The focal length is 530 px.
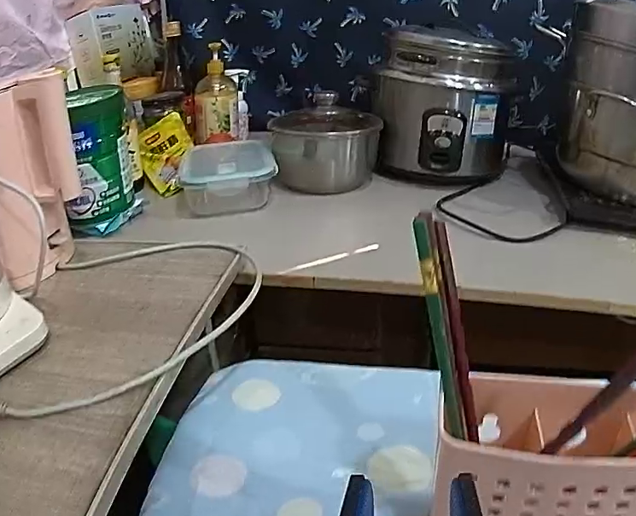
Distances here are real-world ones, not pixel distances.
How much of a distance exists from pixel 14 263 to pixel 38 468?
268mm

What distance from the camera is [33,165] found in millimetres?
532

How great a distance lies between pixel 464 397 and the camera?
0.933ft

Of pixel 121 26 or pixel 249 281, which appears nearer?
pixel 249 281

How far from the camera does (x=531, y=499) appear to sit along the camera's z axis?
0.252 metres

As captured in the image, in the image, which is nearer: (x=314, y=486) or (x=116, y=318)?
(x=314, y=486)

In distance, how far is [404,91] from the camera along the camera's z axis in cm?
82.2

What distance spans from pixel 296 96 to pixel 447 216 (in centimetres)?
56.8

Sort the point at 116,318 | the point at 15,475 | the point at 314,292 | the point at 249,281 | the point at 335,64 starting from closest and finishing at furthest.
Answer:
the point at 15,475 < the point at 116,318 < the point at 249,281 < the point at 314,292 < the point at 335,64

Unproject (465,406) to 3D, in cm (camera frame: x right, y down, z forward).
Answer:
(8.4, 8.5, 28.4)

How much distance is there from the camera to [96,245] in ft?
2.197

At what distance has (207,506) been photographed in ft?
1.243

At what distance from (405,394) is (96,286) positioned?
36.6 centimetres

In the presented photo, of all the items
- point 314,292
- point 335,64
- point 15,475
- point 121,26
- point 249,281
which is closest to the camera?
point 15,475

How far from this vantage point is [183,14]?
1.096 metres

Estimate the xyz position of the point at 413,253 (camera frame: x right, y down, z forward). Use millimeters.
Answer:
(122, -6, 669)

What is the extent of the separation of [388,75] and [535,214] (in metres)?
0.335

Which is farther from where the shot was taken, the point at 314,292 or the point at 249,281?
the point at 314,292

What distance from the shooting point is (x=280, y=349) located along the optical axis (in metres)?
0.829

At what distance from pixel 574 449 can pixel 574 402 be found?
3.9 cm

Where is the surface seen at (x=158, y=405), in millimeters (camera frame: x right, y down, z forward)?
(-136, 117, 413)

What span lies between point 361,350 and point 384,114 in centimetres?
39.9

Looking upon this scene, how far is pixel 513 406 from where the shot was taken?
0.296 metres
